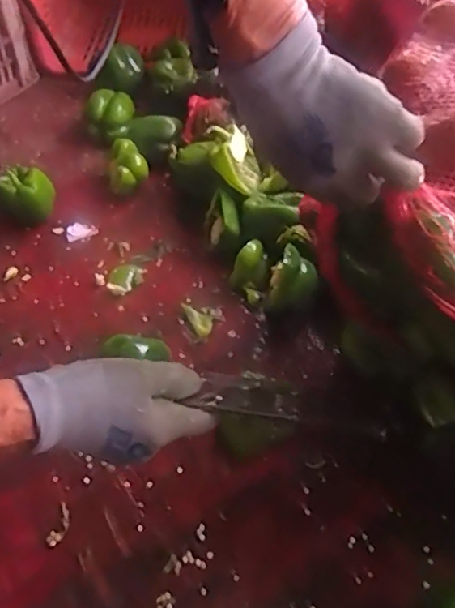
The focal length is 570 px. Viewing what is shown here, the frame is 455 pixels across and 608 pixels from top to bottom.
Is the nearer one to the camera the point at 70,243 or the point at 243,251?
the point at 243,251

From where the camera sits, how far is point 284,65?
31.9cm

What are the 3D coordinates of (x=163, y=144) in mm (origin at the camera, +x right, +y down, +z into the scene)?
(-93, -232, 822)

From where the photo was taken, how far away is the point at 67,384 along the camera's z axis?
0.366 m

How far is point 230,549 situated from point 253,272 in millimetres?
300

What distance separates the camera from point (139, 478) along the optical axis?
53.1cm

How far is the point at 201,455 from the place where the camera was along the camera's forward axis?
21.40 inches

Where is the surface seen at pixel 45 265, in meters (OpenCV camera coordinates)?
(-0.226, -0.048, 0.704)

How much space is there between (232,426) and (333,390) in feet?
0.345

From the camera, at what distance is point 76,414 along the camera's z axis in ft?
1.204

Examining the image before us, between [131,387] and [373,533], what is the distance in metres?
0.259

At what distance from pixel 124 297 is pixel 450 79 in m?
0.413

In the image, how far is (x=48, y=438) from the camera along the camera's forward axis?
0.372 m

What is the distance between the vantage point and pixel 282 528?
0.500m

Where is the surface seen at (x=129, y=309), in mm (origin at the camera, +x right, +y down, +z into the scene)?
(-114, 6, 659)

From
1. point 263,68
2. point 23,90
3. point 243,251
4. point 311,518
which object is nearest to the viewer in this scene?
point 263,68

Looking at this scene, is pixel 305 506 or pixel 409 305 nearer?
pixel 409 305

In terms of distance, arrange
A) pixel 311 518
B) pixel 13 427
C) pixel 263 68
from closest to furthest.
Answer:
pixel 263 68
pixel 13 427
pixel 311 518

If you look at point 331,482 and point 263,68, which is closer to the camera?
point 263,68

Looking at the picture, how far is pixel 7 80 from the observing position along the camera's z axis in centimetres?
94.0

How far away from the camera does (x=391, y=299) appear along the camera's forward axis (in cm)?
44.7

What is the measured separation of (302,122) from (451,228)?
0.110 metres

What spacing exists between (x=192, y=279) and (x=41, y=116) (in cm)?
45.8
